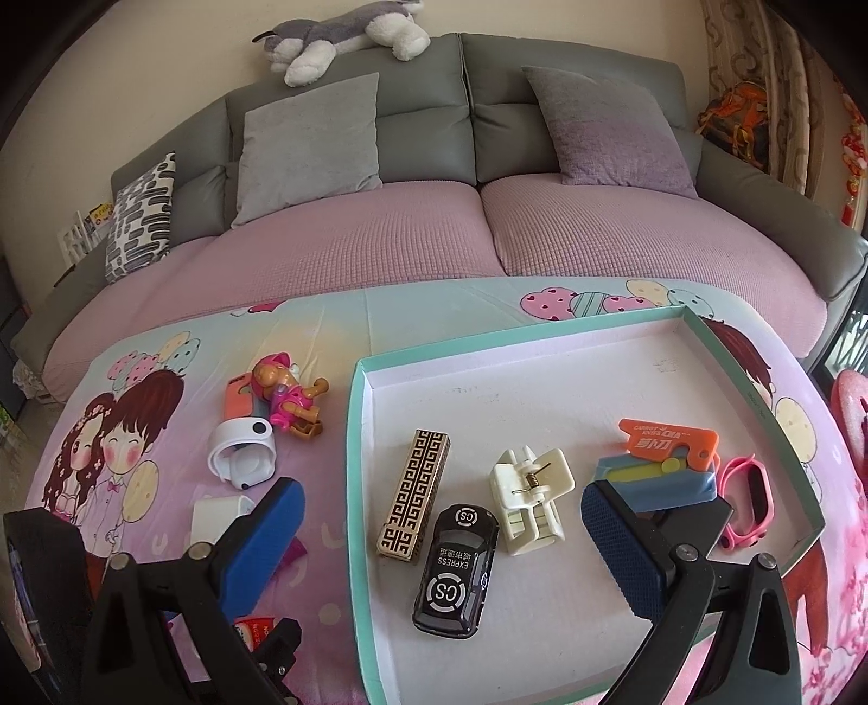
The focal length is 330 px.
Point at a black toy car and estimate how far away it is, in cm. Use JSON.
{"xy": [455, 575], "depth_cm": 13.2}
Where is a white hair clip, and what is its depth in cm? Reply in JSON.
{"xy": [532, 498], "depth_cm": 13.8}
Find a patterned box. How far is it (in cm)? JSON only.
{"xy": [414, 494], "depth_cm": 17.5}
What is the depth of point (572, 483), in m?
0.135
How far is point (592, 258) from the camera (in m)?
0.394
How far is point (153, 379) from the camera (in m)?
0.294
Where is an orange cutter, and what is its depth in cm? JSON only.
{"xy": [667, 442], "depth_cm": 14.6}
